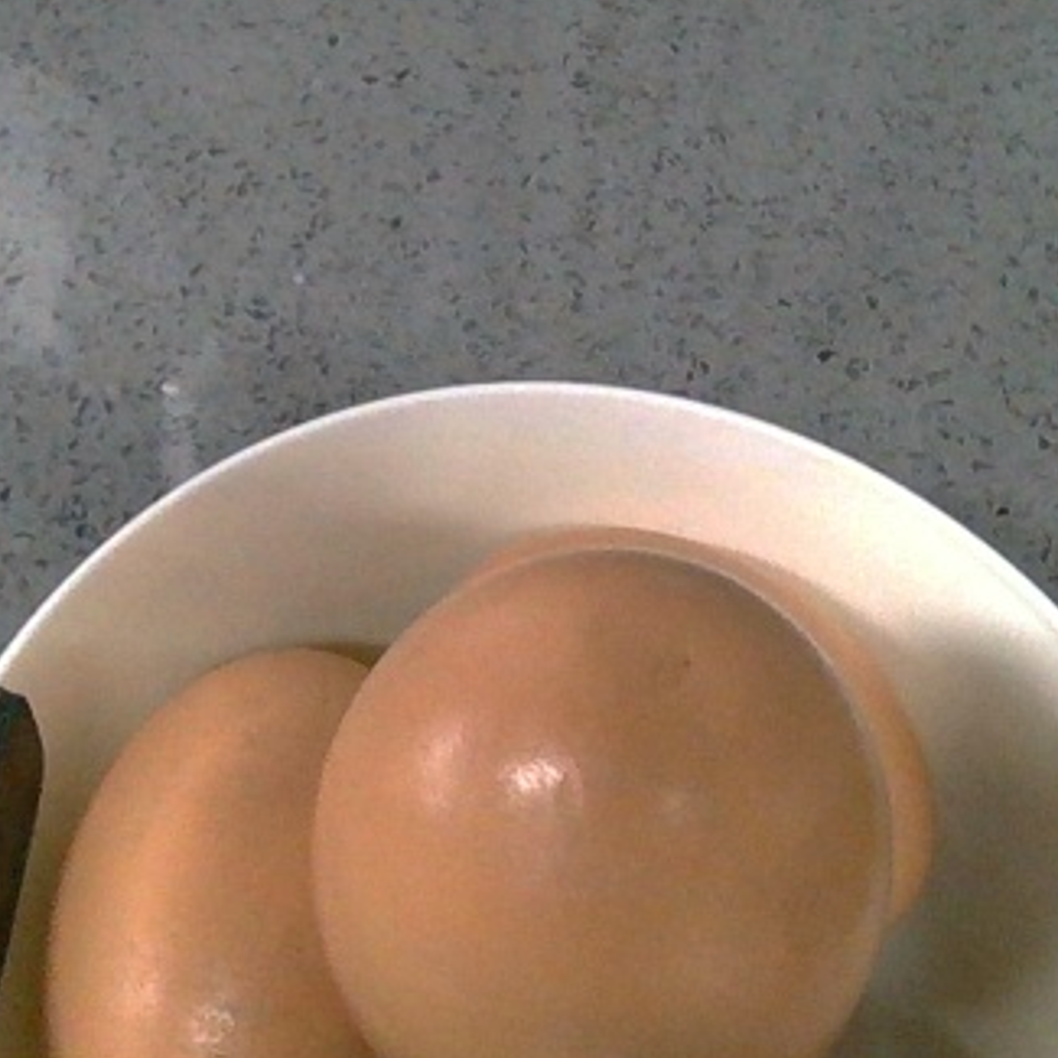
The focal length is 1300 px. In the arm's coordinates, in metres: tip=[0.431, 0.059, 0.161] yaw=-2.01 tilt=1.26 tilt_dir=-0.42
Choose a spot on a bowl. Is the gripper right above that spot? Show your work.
Bowl: pixel (1007, 1053)
Where the gripper would land: (530, 726)
Gap right in the image ~ 0.048 m
Gap up in the image ~ -0.011 m
Image right, in the arm's axes = (cos(yaw), sin(yaw)) = (cos(-2.01), sin(-2.01)) = (-0.425, -0.905)
Image up, in the arm's axes = (-sin(yaw), cos(yaw)) = (0.905, -0.425)
Move = gap right * image right + gap up * image up = 0.048 * (-0.425, -0.905) + (-0.011) * (0.905, -0.425) = (-0.030, -0.039) m
New position = tip + move = (0.431, 0.059) + (-0.030, -0.039) = (0.401, 0.020) m
Length of the move = sqrt((-0.030)**2 + (-0.039)**2) = 0.049 m
Lined up (within 0.02 m)? 0.049 >= 0.02, so no
